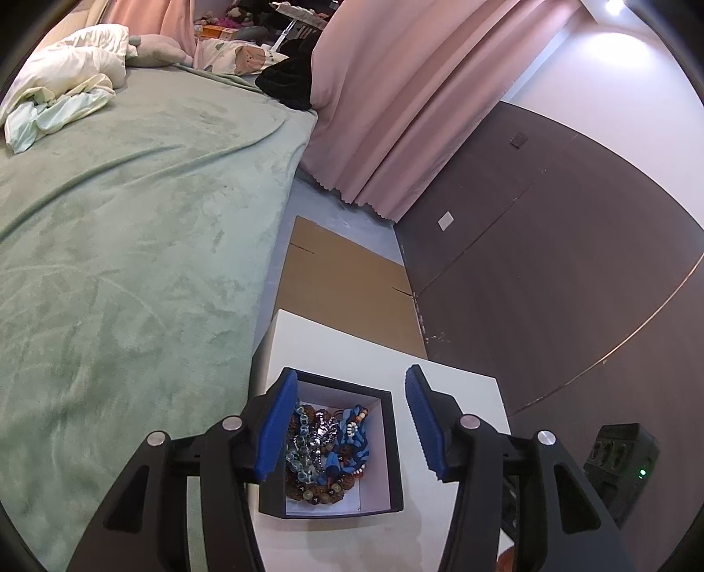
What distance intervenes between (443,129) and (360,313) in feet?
3.709

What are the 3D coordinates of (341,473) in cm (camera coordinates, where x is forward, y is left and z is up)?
(19.2, 0.8, -14.3)

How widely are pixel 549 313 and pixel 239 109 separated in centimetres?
121.5

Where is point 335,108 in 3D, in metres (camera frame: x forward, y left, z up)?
(1.161, 0.088, 1.021)

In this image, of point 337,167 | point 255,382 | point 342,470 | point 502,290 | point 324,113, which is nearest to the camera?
point 342,470

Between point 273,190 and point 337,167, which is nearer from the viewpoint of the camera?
point 273,190

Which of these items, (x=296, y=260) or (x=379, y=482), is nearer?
(x=379, y=482)

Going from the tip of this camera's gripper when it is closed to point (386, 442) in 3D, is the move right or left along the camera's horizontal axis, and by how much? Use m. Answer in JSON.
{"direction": "right", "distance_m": 0.031}

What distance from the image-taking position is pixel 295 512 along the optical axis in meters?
0.164

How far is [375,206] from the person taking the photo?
164.0 centimetres

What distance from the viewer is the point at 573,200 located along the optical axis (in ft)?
2.257

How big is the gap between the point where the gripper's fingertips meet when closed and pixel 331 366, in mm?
176

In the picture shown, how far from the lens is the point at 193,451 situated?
2.53 inches

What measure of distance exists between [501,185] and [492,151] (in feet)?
0.906

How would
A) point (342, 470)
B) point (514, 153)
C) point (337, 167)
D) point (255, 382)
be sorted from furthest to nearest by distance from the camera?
1. point (337, 167)
2. point (514, 153)
3. point (255, 382)
4. point (342, 470)

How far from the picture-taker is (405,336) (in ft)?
3.792

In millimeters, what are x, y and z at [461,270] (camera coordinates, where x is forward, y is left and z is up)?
(1136, -492, 137)

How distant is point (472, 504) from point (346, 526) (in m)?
0.218

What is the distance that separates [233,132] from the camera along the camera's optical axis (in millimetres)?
538

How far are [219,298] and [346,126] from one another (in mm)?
1371

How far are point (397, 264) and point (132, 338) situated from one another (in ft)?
4.717

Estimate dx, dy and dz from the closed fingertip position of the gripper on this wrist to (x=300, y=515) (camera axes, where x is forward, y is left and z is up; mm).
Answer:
(3, 33, -105)

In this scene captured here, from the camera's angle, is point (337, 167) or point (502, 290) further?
point (337, 167)

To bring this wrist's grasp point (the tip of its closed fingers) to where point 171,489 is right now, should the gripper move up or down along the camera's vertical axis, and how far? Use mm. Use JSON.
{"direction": "down", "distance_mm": 18}

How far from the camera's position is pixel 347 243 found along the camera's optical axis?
1370 mm

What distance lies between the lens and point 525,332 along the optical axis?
0.769 metres

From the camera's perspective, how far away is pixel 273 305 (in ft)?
2.891
